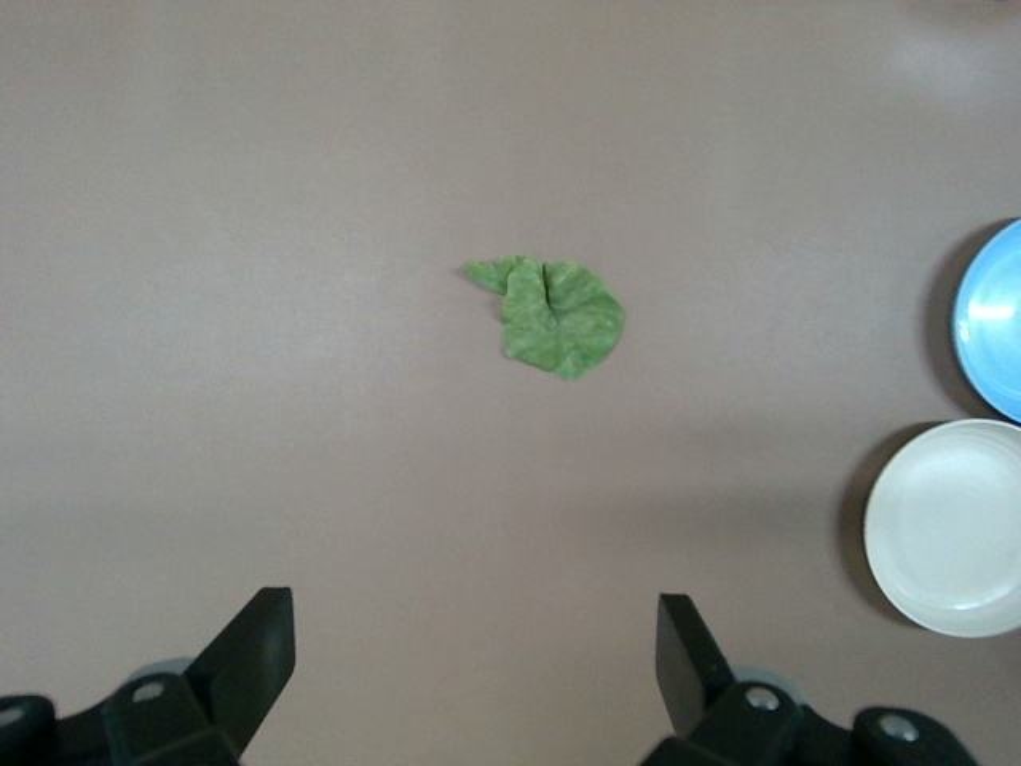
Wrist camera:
The wrinkled green lettuce measures 9.8 centimeters across.
Seen from the camera, the blue plate lies at a depth of 55.7 centimeters.
